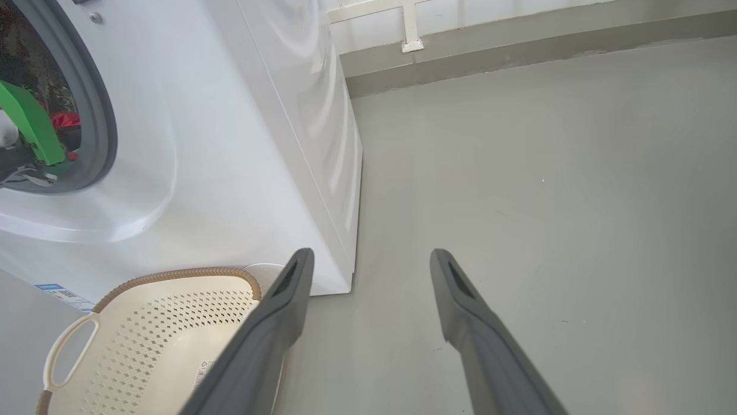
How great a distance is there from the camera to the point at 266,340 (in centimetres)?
6.6

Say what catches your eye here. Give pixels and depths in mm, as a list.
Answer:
- basket (159, 329): 478 mm
- wall skirting (518, 42): 827 mm
- blue label (51, 287): 489 mm
- white washing machine (248, 144): 266 mm

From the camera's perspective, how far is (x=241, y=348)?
0.205 feet

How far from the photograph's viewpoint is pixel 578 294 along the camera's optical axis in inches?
16.55

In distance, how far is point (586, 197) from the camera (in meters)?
0.528

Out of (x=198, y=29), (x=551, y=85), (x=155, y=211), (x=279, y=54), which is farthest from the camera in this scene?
(x=551, y=85)

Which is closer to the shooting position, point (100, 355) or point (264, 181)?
point (264, 181)

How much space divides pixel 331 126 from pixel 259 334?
0.416 m

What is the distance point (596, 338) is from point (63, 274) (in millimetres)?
803

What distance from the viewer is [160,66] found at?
21.6 centimetres

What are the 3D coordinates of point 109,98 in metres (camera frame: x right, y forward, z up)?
(-0.234, 0.253, 0.099)

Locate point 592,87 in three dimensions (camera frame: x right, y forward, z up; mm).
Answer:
(554, 729, 298)

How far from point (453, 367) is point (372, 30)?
3.144ft

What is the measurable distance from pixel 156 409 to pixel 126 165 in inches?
14.84

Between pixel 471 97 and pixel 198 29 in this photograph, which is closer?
pixel 198 29

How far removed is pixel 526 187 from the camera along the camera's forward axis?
1.877 ft

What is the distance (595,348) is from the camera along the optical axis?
1.218 feet

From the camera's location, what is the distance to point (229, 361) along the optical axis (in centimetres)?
5.9
